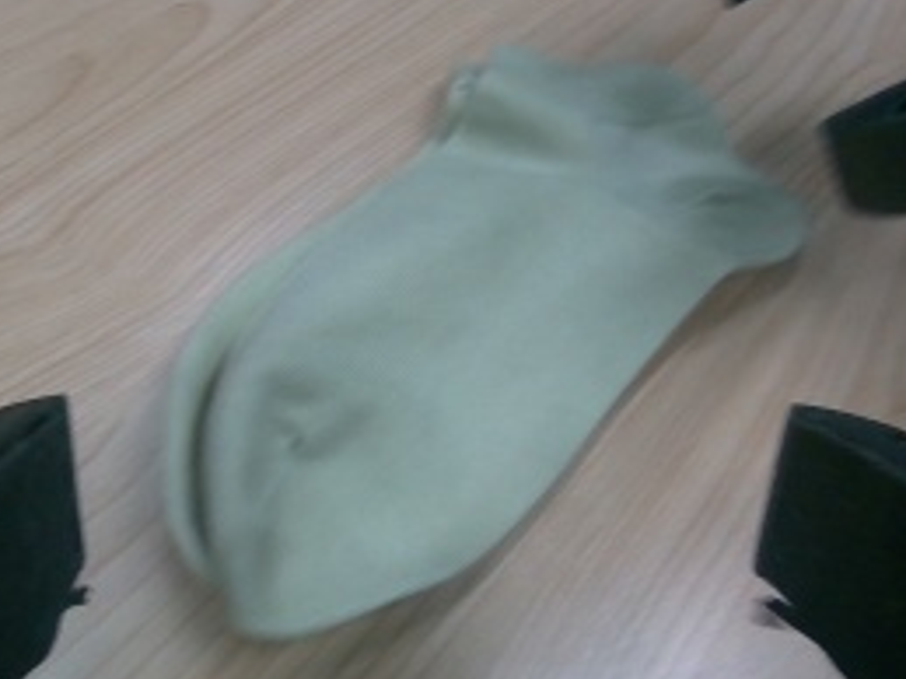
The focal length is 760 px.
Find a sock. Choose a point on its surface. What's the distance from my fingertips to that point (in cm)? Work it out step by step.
Where the fingertips would meet: at (414, 460), depth ≈ 11.4 cm
Sock: at (446, 358), depth ≈ 17.2 cm
Ahead = object depth - fingertip depth = 17.2 - 11.4 = 5.8 cm
Right of the fingertips ≈ 1.2 cm
Down from the fingertips ≈ -1.9 cm
Distance = √(ahead² + right² + down²) = √(5.8² + 1.2² + (-1.9)²) = 6.2 cm
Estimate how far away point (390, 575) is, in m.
0.142
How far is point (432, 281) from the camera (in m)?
0.179
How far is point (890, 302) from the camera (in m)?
0.209
